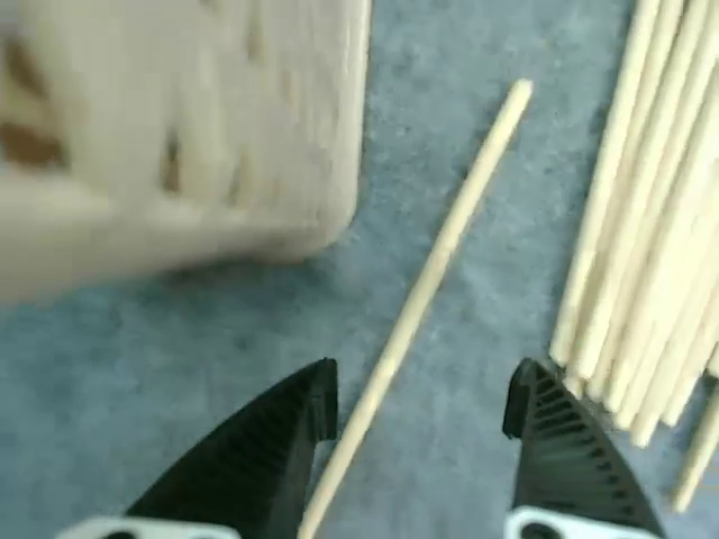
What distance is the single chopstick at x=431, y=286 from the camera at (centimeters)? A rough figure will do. Approx. 15 cm.
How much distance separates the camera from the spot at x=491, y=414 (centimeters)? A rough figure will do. Approx. 15 cm.
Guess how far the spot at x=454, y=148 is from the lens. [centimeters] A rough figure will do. Approx. 15 cm.
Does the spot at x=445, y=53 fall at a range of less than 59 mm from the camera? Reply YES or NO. NO.
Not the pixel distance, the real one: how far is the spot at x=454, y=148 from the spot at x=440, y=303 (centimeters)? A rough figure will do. Approx. 5 cm.
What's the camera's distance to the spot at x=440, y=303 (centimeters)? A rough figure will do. Approx. 15 cm.
